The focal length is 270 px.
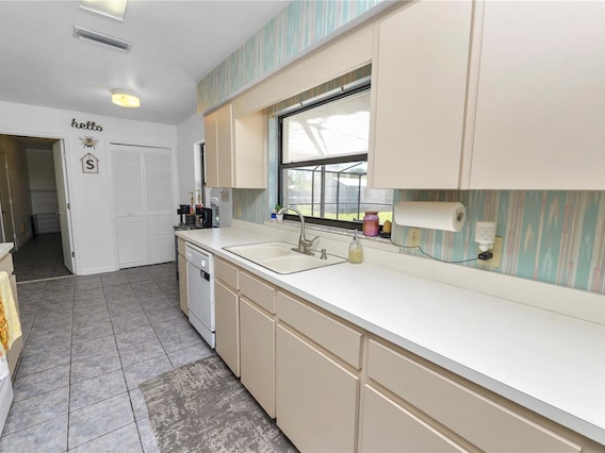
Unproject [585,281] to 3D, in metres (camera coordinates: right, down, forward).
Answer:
(0.97, 0.19, 0.94)

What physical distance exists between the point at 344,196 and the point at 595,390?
1.67m

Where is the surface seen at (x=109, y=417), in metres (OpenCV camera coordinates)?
(-1.12, 1.11, 1.59)

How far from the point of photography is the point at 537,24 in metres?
0.76

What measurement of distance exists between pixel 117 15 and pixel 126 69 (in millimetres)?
951

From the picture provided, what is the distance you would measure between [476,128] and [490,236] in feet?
1.52

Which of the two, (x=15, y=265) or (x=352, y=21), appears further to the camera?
(x=15, y=265)

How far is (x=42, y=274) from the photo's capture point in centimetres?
415

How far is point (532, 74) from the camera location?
78 cm

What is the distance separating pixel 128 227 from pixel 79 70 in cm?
254

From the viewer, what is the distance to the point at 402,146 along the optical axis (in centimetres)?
111

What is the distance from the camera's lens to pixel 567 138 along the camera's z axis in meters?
0.74

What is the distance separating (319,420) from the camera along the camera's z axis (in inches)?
46.5

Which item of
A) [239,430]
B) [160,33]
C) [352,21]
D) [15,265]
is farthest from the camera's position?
[15,265]

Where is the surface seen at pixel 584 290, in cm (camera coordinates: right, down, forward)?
(97, 22, 94)

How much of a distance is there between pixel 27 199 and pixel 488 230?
9.78m

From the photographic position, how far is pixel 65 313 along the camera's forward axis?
2930mm

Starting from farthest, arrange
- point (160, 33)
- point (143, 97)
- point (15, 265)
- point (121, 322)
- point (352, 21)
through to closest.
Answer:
point (15, 265) > point (143, 97) > point (121, 322) > point (160, 33) > point (352, 21)

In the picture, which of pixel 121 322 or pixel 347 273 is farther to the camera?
pixel 121 322

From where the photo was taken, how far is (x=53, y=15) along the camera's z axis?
5.84 ft

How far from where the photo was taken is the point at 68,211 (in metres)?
4.03

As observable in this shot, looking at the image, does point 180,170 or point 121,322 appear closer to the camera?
point 121,322

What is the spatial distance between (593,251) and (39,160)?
10.7m
